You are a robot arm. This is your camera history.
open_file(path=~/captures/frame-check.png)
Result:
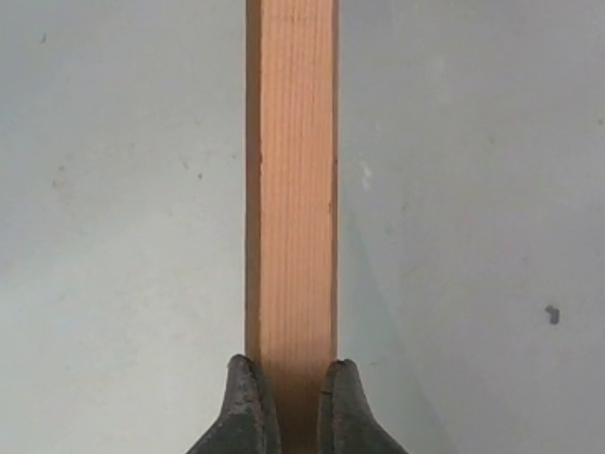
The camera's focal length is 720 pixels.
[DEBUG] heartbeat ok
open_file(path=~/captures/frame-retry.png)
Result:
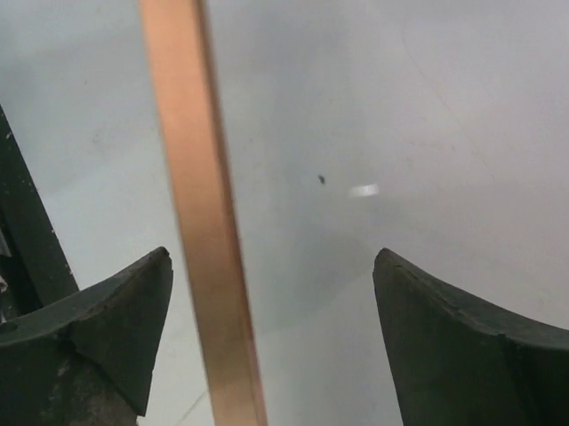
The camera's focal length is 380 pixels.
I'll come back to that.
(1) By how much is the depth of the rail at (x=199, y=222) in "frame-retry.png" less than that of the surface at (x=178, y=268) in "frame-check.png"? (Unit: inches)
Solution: 4.3
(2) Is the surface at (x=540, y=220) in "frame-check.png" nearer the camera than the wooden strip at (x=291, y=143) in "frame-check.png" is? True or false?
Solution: False
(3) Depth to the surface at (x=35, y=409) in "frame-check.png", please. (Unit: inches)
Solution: 8.2
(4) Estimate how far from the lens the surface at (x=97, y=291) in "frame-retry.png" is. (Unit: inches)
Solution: 3.9
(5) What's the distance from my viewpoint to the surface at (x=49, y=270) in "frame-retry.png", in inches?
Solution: 9.7
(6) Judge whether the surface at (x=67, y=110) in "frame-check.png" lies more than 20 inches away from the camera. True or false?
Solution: False
